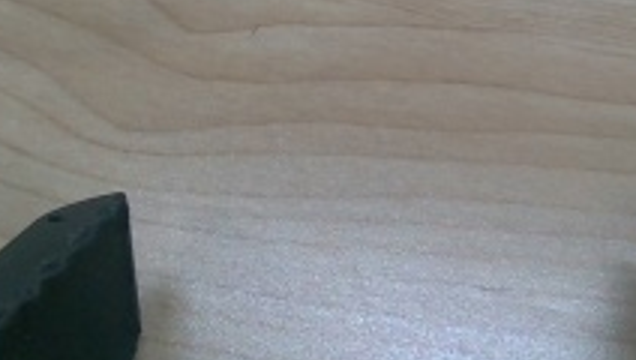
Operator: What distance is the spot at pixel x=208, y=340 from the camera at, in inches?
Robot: 4.1 inches.
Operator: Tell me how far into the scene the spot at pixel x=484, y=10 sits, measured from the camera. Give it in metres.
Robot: 0.133 metres.
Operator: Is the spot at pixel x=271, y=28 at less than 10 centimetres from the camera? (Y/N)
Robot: N.
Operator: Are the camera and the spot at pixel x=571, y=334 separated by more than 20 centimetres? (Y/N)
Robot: N.
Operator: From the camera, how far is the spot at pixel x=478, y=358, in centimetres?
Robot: 10.0 centimetres.
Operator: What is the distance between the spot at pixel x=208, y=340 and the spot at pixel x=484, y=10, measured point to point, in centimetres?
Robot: 8.5 centimetres.
